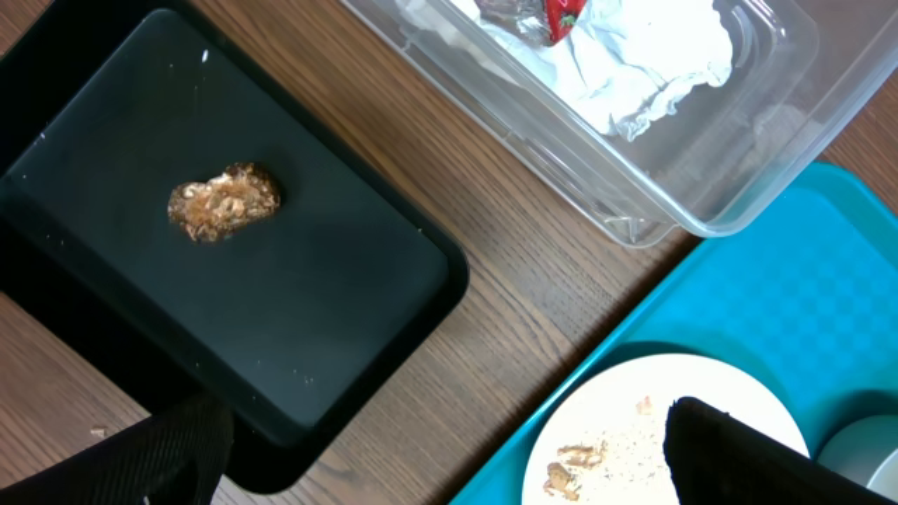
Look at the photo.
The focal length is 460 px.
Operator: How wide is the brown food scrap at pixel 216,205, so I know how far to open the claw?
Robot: 33 mm
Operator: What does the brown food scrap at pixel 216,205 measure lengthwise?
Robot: 66 mm
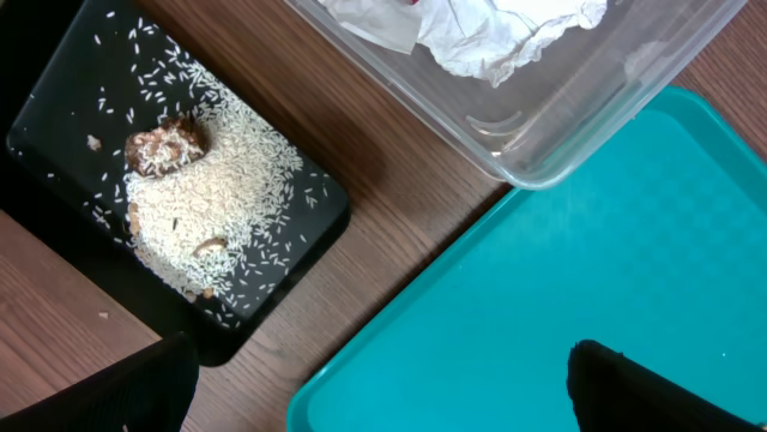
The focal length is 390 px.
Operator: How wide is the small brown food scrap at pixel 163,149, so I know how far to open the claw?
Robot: 31 mm
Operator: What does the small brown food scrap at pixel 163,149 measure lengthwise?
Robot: 62 mm
